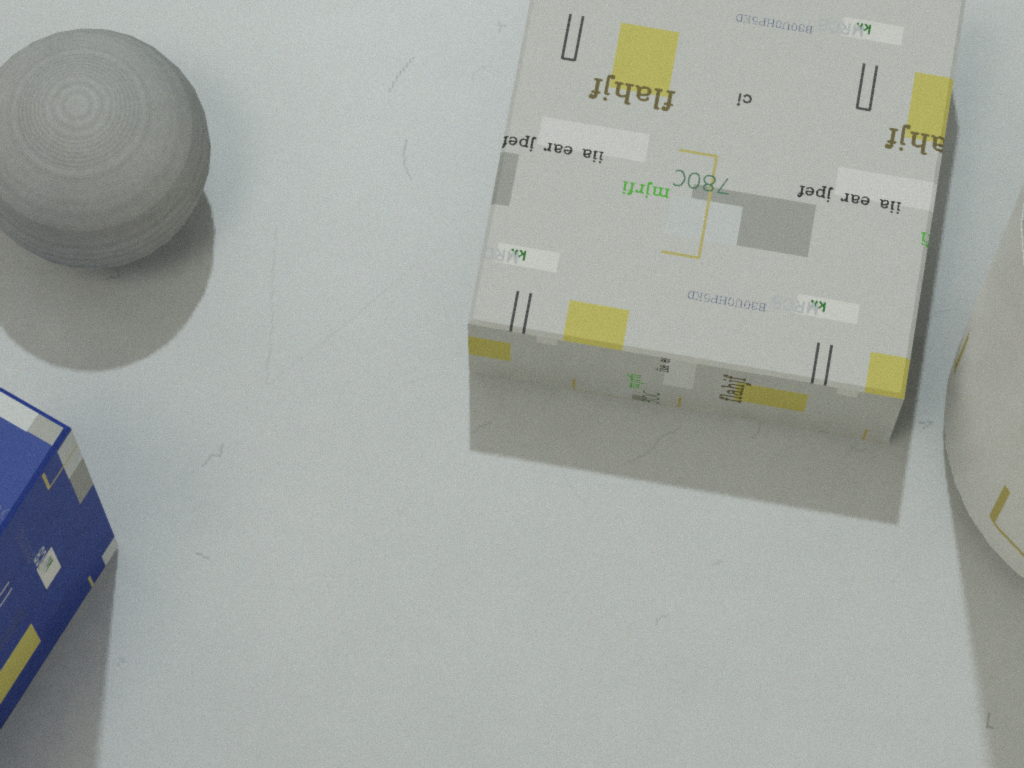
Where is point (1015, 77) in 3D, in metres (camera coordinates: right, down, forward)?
(0.094, -0.057, 0.671)

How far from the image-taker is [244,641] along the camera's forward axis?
2.096ft

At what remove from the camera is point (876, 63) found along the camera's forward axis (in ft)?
2.101

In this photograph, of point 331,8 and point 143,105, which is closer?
point 143,105

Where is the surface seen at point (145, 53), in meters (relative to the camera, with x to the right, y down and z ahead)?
(-0.065, -0.058, 0.635)

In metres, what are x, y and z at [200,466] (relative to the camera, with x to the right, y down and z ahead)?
(-0.056, 0.015, 0.648)

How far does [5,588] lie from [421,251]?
0.377 feet

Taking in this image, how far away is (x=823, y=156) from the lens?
0.635 metres

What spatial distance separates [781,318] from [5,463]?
0.141 meters

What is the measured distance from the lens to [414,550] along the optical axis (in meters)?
0.644

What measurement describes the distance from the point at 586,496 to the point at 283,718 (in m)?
0.067

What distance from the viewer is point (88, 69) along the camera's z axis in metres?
0.626

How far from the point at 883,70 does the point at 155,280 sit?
13.7cm

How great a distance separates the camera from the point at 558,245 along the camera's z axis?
2.068ft

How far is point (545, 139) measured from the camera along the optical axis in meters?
0.636

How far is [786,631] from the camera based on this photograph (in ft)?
2.099

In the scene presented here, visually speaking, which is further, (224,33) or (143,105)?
(224,33)

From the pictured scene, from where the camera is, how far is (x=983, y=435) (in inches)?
23.97

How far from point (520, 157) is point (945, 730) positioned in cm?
12.6

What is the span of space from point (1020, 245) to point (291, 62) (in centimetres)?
17.3
